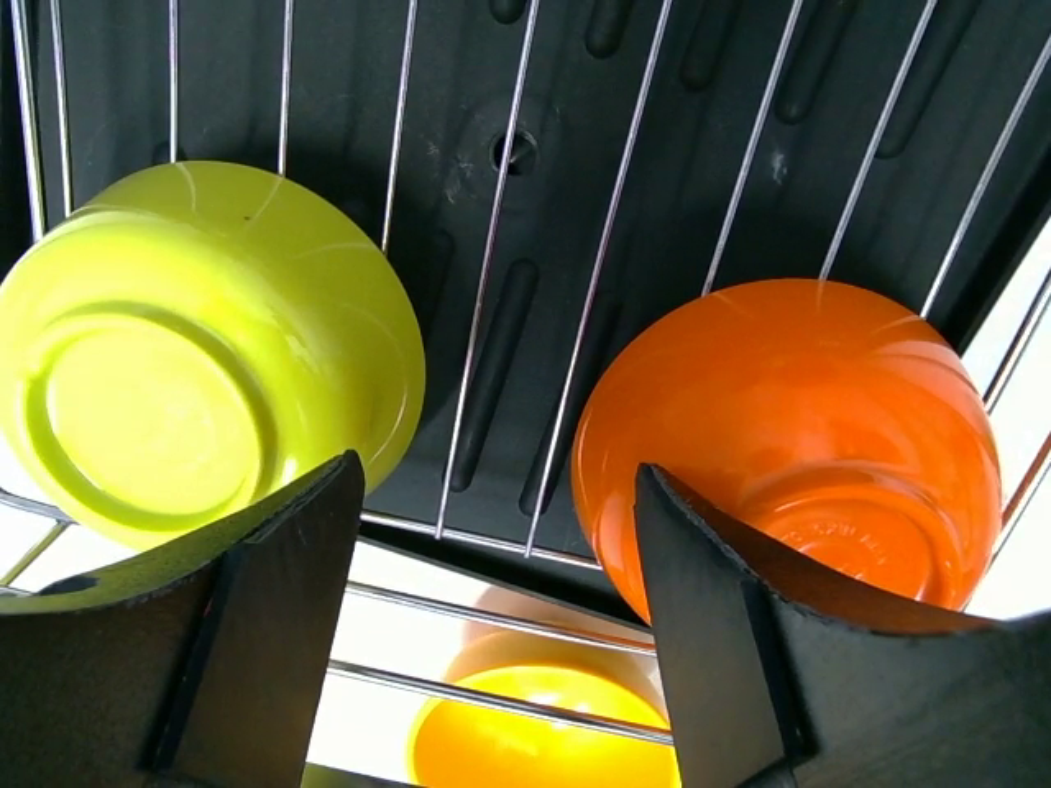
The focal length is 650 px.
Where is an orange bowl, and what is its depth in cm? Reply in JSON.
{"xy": [789, 427], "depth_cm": 14.1}
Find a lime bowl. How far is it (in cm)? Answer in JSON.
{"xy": [181, 345], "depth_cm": 13.8}
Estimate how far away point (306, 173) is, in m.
0.208
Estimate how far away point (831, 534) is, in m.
0.139
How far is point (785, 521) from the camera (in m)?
0.138
